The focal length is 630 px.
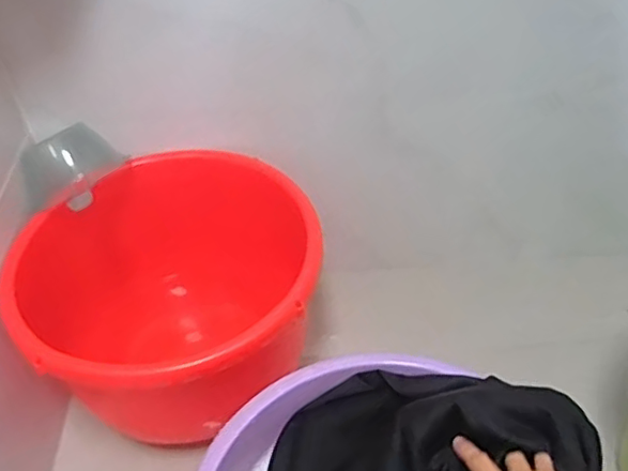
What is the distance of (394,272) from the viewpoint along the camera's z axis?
1.195m

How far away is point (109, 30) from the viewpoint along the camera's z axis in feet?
3.074

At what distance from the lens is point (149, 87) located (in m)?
1.002

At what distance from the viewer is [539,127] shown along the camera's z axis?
1.136 m

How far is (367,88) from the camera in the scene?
103.6 centimetres

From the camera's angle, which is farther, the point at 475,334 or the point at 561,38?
the point at 475,334

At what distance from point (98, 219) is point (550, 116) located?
80.5 cm

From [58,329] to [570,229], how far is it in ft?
3.054

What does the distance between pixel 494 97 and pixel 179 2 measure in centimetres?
56.7

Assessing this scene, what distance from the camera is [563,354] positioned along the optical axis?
1.174 m

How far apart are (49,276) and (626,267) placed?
100.9cm

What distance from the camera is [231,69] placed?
1.010m

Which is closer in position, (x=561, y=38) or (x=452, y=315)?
(x=561, y=38)

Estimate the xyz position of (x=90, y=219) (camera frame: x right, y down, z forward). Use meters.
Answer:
(-0.371, -0.026, 1.029)

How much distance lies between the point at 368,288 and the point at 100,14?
0.664m

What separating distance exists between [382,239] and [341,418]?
0.557 m

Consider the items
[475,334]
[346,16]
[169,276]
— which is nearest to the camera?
[346,16]

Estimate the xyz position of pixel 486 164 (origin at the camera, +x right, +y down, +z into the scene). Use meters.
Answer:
(0.321, -0.133, 1.177)

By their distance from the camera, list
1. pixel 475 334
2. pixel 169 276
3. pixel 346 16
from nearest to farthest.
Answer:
pixel 346 16
pixel 169 276
pixel 475 334

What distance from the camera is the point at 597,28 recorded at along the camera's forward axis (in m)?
1.022

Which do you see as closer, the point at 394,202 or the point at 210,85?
the point at 210,85

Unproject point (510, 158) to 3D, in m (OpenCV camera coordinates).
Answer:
(0.364, -0.141, 1.167)

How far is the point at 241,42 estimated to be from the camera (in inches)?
38.90
